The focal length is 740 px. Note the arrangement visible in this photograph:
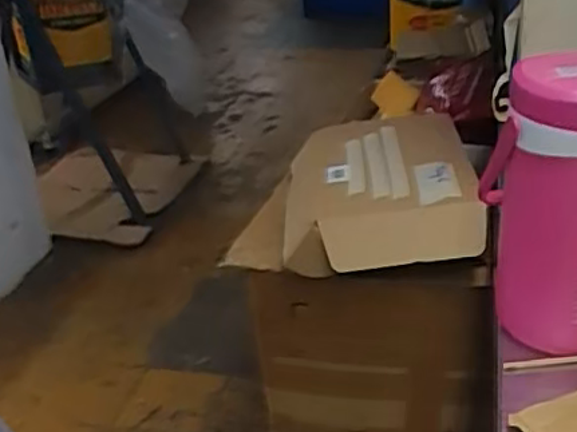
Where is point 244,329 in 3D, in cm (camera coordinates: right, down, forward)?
(-11.3, 29.8, 196.8)

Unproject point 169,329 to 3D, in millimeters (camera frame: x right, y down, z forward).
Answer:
(-324, 315, 2099)

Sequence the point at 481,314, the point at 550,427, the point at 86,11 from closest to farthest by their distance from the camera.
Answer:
the point at 550,427 → the point at 481,314 → the point at 86,11

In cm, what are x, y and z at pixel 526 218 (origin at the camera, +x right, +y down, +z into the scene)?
(19.8, 0.2, 60.0)

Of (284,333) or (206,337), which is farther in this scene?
(206,337)

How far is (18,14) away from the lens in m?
2.444

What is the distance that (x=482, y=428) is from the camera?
0.986m

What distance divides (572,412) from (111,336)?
1774 millimetres

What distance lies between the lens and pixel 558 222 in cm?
57.0

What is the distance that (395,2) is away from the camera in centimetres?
188.8

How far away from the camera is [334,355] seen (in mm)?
983

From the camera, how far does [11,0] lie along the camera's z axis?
2.417m

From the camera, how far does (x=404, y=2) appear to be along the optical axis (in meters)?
1.853

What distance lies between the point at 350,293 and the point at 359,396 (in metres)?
0.175

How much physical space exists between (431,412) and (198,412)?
0.963 metres

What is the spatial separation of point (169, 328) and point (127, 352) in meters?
0.125

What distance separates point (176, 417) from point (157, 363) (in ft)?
0.895

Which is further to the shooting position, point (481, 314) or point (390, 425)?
point (390, 425)

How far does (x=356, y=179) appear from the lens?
1.035m

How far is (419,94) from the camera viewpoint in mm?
1401

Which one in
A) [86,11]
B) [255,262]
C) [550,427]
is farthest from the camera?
[86,11]

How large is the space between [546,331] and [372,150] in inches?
20.35

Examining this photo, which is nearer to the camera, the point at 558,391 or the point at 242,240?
the point at 558,391
